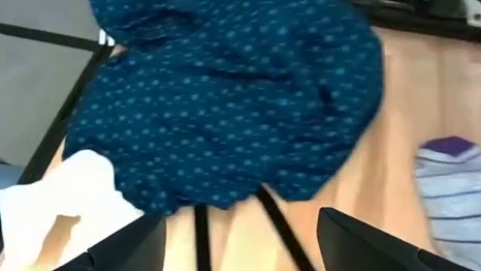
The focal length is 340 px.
Question: How far forward along the approach axis does the sock @ <480, 237> sit relative to the gripper's fingertips? Reply in plain English.
Answer: The forward distance from the fingertips along the tool axis to the sock @ <480, 237> is 146 mm.

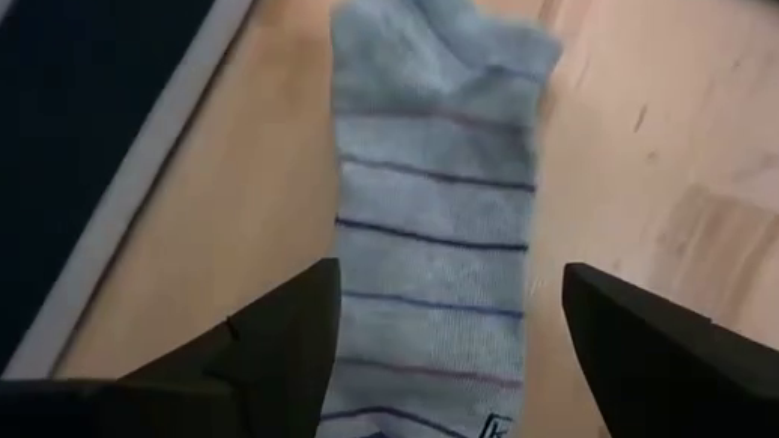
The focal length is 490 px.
Question: How far forward along the approach axis does the sock @ <432, 399> sit relative to the gripper's fingertips? Reply in plain English.
Answer: The forward distance from the fingertips along the tool axis to the sock @ <432, 399> is 52 mm.

